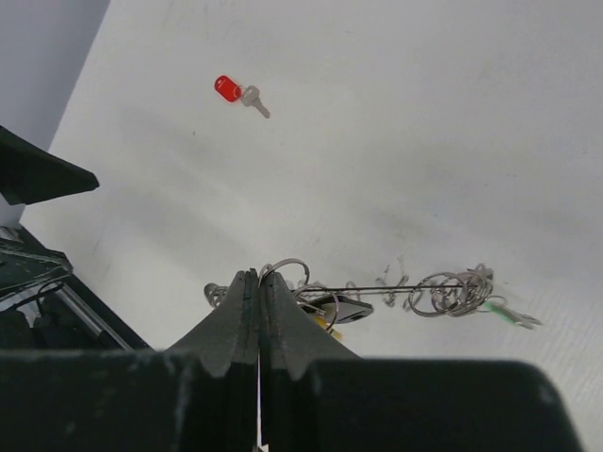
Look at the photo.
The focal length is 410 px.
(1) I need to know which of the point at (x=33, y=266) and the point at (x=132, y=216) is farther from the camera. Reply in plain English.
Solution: Given the point at (x=33, y=266) and the point at (x=132, y=216), the farther one from the lens is the point at (x=132, y=216).
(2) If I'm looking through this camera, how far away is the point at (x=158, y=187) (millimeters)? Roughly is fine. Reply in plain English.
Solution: The camera is separated from the point at (x=158, y=187) by 543 millimetres.
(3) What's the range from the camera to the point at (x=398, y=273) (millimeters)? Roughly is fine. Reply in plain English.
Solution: Relative to the camera, the point at (x=398, y=273) sits at a depth of 400 millimetres.
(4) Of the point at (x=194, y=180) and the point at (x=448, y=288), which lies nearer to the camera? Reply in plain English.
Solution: Between the point at (x=194, y=180) and the point at (x=448, y=288), the one more in the foreground is the point at (x=448, y=288).
